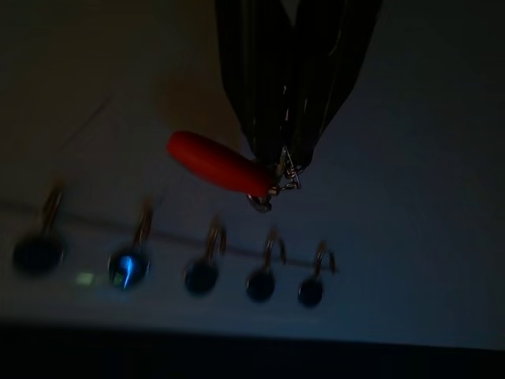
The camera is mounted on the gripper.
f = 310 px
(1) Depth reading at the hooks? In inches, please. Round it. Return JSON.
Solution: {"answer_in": 7}
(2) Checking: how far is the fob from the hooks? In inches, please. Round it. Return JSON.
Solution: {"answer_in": 3}
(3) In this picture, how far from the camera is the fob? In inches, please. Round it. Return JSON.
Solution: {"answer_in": 4}
